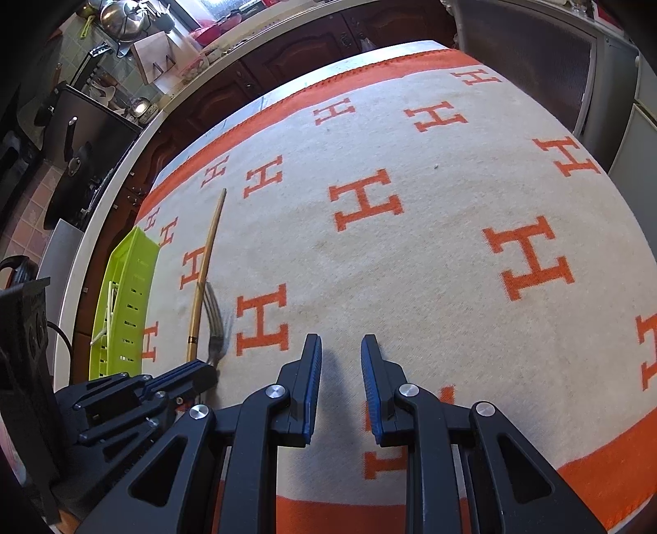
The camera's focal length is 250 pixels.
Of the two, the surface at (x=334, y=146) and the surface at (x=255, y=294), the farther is the surface at (x=334, y=146).
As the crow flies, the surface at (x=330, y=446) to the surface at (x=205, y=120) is 41.8 inches.
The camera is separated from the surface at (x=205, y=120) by 28.3 inches.
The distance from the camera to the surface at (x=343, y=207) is 6.9 inches.
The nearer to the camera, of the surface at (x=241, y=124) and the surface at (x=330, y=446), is the surface at (x=330, y=446).
